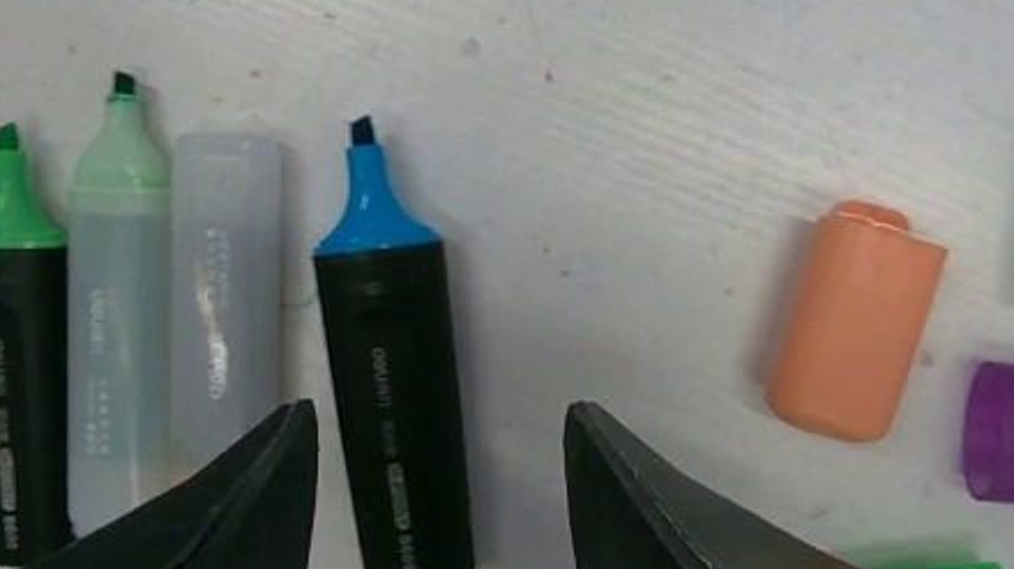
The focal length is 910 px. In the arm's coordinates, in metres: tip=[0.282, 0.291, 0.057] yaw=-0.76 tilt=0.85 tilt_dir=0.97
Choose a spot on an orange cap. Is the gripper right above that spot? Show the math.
Orange cap: at (872, 277)
Going straight down, the gripper lands at: (477, 357)
Gap right in the picture: about 0.075 m
Gap up in the picture: about 0.019 m
Picture right, in the arm's axes = (cos(yaw), sin(yaw)) = (cos(-0.76), sin(-0.76)) = (0.725, -0.689)
Picture up, in the arm's axes = (-sin(yaw), cos(yaw)) = (0.689, 0.725)
Move = gap right * picture right + gap up * picture up = 0.075 * (0.725, -0.689) + 0.019 * (0.689, 0.725) = (0.067, -0.038) m
New position = tip + move = (0.282, 0.291) + (0.067, -0.038) = (0.349, 0.253) m
Distance to move = sqrt(0.067^2 + (-0.038)^2) = 0.077 m
Lined up (within 0.02 m)? 0.077 >= 0.02, so no
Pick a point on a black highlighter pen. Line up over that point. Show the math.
Black highlighter pen: at (379, 266)
Going straight down, the gripper lands at: (477, 357)
Gap right in the picture: about -0.018 m
Gap up in the picture: about 0.020 m
Picture right, in the arm's axes = (cos(yaw), sin(yaw)) = (cos(-0.76), sin(-0.76)) = (0.725, -0.689)
Picture up, in the arm's axes = (-sin(yaw), cos(yaw)) = (0.689, 0.725)
Move = gap right * picture right + gap up * picture up = -0.018 * (0.725, -0.689) + 0.020 * (0.689, 0.725) = (0.001, 0.027) m
New position = tip + move = (0.282, 0.291) + (0.001, 0.027) = (0.283, 0.318) m
Distance to move = sqrt(0.001^2 + 0.027^2) = 0.027 m
Lined up already (within 0.02 m)? 0.027 >= 0.02, so no
